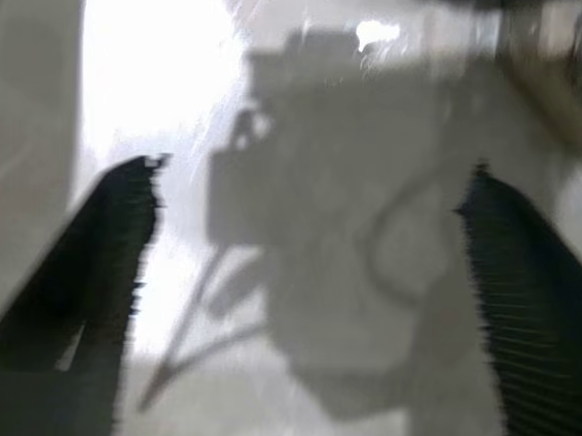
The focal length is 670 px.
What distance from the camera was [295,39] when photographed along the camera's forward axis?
1.052 feet

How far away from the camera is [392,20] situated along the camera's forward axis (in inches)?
12.87

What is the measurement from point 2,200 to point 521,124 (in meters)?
0.272

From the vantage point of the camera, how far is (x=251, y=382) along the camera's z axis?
37.4 centimetres

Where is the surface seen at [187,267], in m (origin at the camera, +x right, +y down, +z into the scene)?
(-0.055, 0.025, 0.347)

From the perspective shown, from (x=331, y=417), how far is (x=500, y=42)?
22.6 cm

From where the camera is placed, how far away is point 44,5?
0.999 ft

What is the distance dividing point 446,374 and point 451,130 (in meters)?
0.141

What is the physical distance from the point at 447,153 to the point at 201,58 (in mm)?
138

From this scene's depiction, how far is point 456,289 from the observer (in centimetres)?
38.0

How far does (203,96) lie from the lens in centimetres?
32.3

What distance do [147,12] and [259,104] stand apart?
2.71 inches

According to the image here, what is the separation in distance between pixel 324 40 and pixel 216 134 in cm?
6.9

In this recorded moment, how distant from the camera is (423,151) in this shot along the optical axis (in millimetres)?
355

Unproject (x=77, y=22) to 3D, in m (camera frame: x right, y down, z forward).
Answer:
(-0.102, -0.093, 0.308)

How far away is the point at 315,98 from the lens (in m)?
0.330

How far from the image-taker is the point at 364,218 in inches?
14.22

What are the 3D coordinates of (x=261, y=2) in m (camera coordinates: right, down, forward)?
(-0.015, -0.102, 0.313)
